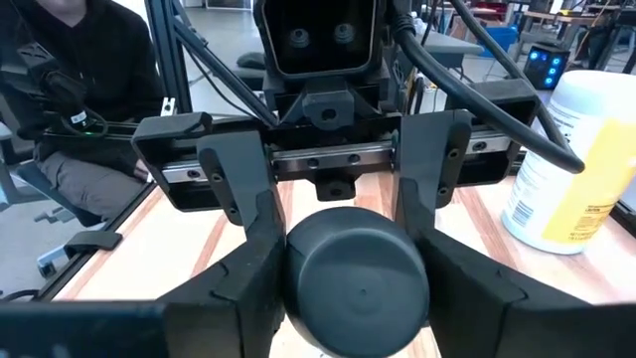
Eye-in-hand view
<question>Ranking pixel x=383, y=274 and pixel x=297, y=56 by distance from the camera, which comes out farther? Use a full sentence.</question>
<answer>For pixel x=383, y=274 versus pixel x=297, y=56, the deeper object is pixel x=297, y=56.</answer>
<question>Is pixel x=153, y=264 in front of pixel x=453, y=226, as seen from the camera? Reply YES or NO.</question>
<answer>YES</answer>
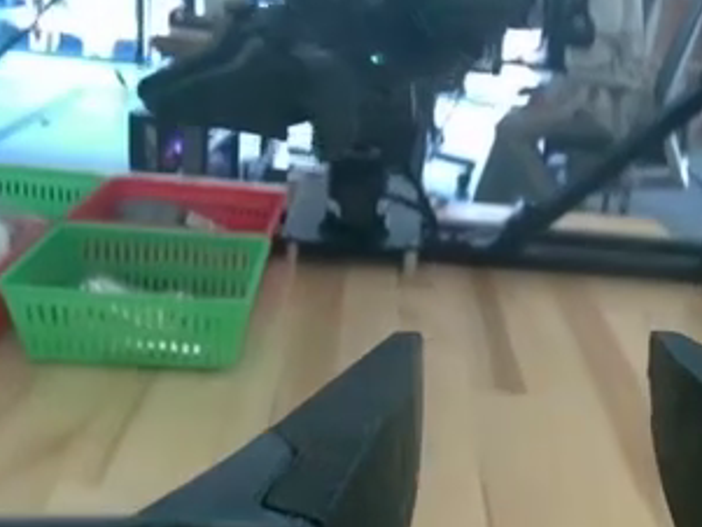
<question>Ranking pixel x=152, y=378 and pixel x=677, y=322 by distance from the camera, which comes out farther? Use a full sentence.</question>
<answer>For pixel x=152, y=378 versus pixel x=677, y=322, the deeper object is pixel x=677, y=322.</answer>
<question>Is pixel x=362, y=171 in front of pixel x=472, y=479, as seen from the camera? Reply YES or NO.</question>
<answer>NO</answer>
